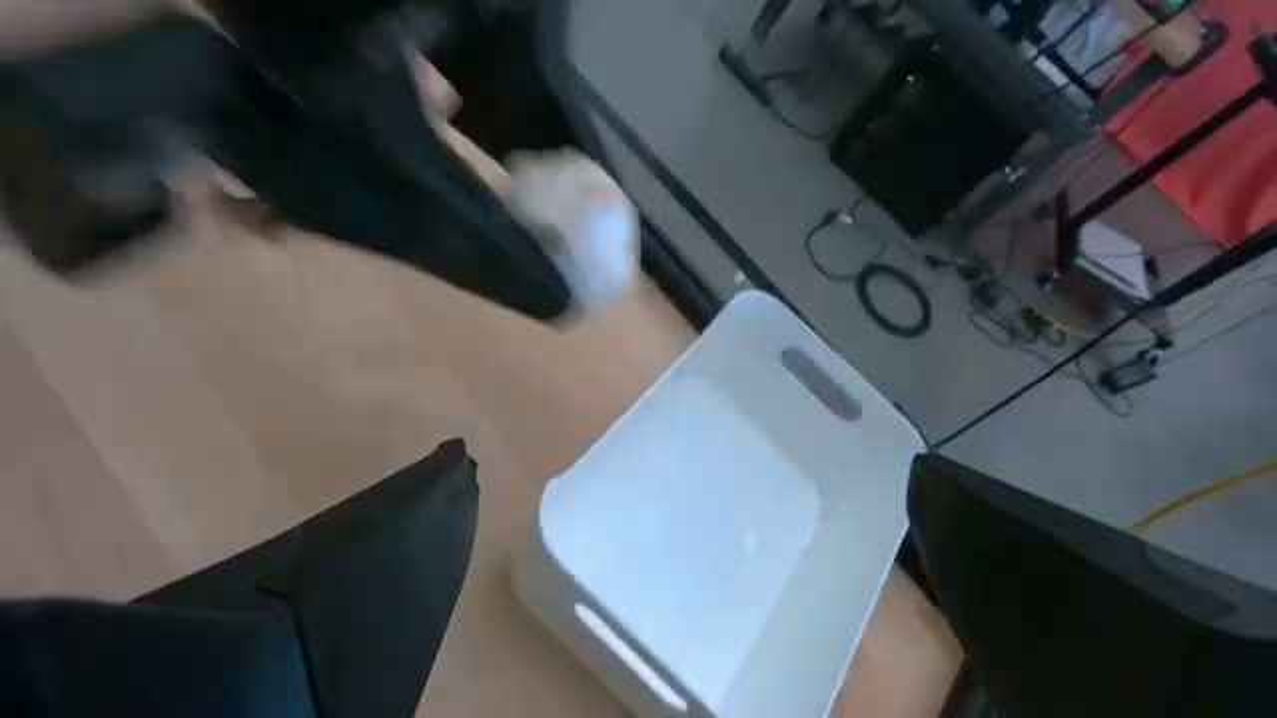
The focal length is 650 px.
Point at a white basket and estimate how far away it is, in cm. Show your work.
Pixel: (703, 565)
Opposite edges: (604, 683), (886, 401)
Span in pixels = √((886 - 604)² + (683 - 401)²) = 399 px
Actual span ≈ 20.2 cm
Depth = focal length × actual span / span in pixels = 650 × 20.2 / 399 = 32.9 cm
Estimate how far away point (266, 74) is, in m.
0.127
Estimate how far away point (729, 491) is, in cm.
37.3
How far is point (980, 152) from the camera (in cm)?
204.0
